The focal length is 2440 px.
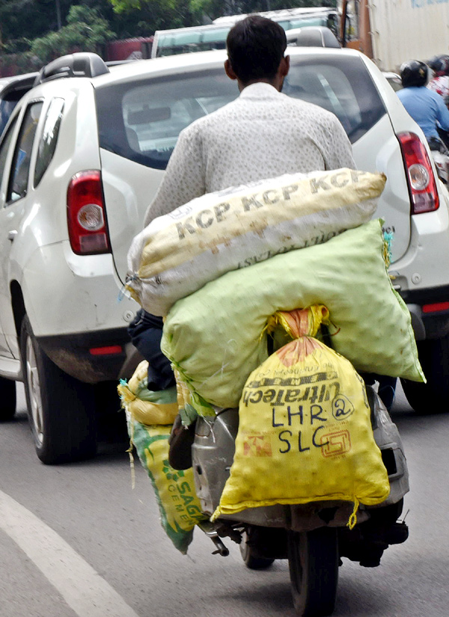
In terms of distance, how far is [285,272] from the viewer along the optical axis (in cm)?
643

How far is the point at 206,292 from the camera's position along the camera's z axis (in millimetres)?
6473

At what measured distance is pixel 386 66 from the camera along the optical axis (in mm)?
46844

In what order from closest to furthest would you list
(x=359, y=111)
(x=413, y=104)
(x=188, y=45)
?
1. (x=359, y=111)
2. (x=413, y=104)
3. (x=188, y=45)

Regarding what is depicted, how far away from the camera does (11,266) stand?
12.8m

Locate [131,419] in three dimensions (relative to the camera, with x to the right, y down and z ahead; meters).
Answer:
(-0.31, 0.36, 8.02)

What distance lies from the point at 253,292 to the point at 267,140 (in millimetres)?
868

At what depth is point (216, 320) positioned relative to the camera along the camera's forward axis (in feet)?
20.8

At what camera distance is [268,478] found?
618 centimetres

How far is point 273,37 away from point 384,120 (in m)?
4.72

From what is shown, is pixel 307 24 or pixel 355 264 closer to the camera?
pixel 355 264

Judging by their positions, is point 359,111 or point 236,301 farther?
point 359,111

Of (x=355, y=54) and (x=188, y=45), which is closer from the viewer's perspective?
(x=355, y=54)

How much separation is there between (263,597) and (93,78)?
4.83 m

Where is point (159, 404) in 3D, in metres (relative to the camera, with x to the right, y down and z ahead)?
(-0.21, 0.31, 7.77)

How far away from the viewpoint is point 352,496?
6270mm

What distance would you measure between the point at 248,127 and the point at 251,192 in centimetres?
51

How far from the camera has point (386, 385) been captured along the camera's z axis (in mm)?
7312

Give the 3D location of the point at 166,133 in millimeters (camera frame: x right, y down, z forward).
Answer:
(-279, -842, 11734)

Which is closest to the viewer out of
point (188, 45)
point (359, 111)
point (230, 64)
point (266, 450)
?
point (266, 450)

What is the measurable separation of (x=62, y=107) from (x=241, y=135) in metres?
5.14

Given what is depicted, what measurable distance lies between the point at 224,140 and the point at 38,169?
5.35 meters

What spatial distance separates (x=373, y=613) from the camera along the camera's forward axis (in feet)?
24.0
